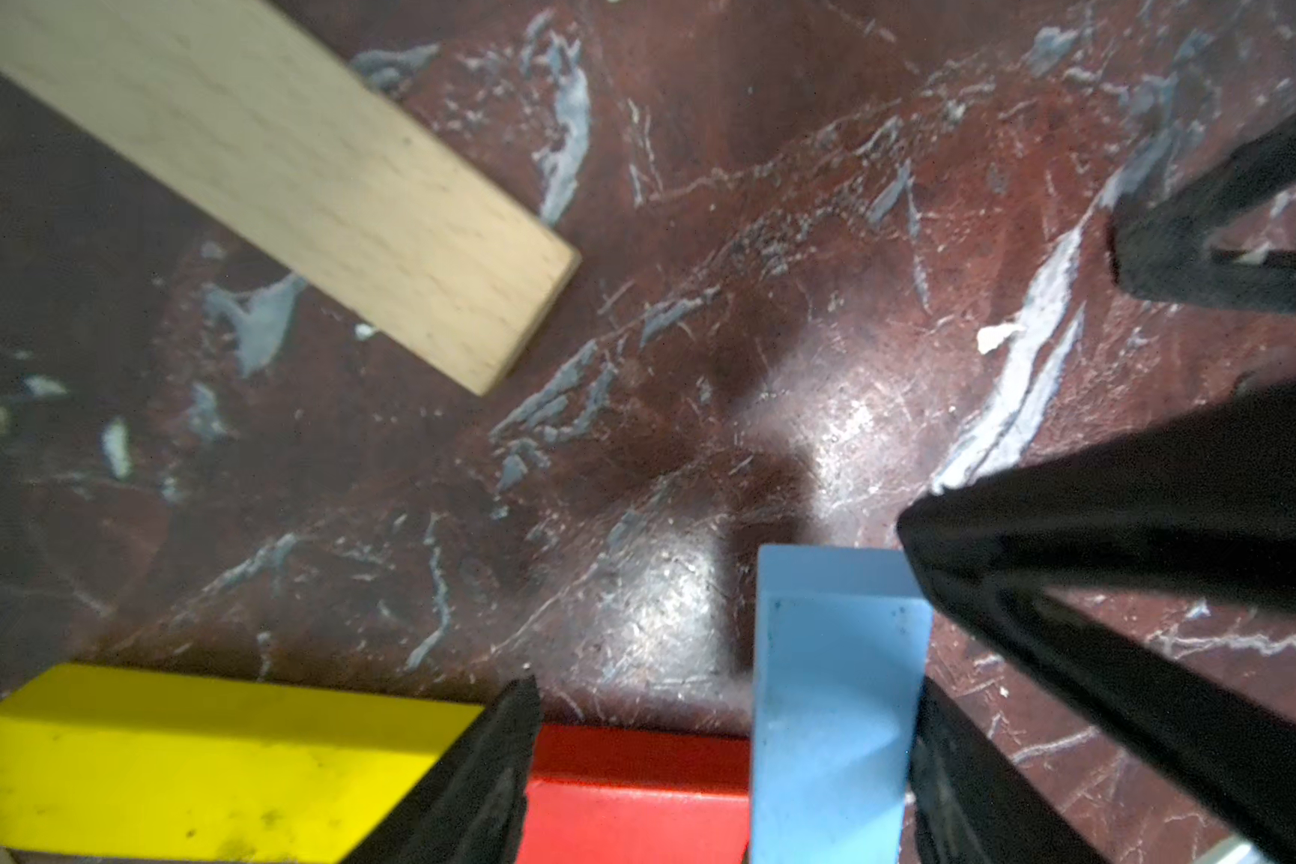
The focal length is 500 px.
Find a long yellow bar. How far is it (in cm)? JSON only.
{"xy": [147, 765], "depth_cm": 9.7}
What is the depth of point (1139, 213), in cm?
11.4
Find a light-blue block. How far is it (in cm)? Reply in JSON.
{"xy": [846, 615], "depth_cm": 8.3}
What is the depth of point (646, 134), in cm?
9.6
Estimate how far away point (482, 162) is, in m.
0.093
